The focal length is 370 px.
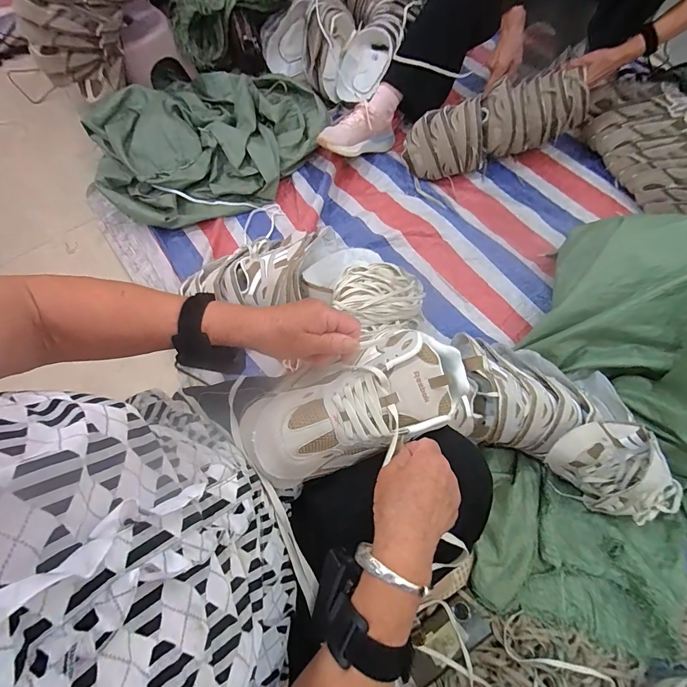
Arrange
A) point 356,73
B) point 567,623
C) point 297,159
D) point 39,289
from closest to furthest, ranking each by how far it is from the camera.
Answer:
point 39,289 < point 567,623 < point 297,159 < point 356,73

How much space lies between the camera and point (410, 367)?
15.32 inches

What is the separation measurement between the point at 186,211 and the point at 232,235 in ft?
0.470

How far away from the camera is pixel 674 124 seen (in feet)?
3.047

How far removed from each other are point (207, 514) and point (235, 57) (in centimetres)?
143.4

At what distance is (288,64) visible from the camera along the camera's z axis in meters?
1.250

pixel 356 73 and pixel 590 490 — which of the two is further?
pixel 356 73

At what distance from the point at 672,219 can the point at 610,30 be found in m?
0.588

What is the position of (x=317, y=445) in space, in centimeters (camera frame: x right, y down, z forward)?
(-2.7, 10.8, 38.6)

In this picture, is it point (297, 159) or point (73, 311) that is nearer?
point (73, 311)

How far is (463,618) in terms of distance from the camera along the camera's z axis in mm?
659

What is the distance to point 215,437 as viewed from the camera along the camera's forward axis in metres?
0.384

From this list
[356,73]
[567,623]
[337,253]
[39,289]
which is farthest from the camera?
[356,73]

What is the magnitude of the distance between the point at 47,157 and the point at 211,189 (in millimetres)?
623

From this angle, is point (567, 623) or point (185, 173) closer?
point (567, 623)

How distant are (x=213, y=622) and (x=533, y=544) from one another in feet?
2.166

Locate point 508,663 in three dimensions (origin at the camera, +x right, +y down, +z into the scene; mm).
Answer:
(278, 540, 617)

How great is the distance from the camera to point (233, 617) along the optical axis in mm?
236

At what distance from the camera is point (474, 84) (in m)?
1.158

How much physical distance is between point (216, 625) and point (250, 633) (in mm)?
32

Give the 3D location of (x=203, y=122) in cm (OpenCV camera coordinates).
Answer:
(-39.8, -63.0, 104.0)

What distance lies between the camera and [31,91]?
1.225 meters

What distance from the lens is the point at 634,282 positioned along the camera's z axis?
72.7cm
